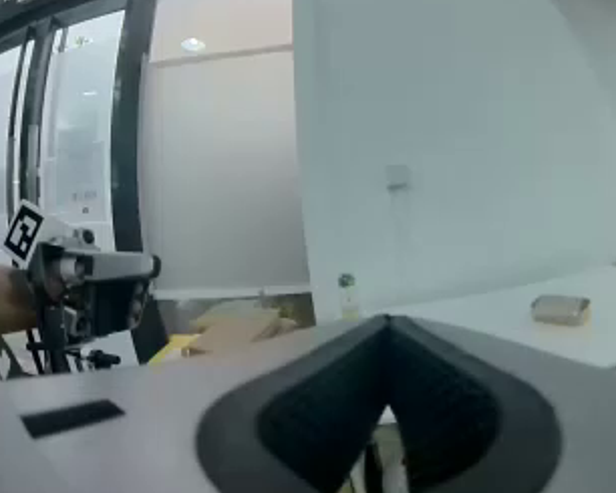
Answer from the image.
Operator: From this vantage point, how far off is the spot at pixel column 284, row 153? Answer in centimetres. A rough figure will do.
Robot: 146 cm
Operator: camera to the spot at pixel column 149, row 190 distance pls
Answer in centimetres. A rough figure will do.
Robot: 158 cm
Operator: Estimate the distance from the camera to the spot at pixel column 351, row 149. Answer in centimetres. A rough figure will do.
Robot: 110 cm
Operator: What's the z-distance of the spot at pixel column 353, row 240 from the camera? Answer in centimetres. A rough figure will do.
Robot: 116 cm
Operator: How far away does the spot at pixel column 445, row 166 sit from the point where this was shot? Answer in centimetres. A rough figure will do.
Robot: 107 cm
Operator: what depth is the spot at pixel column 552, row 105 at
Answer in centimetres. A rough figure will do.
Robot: 96 cm
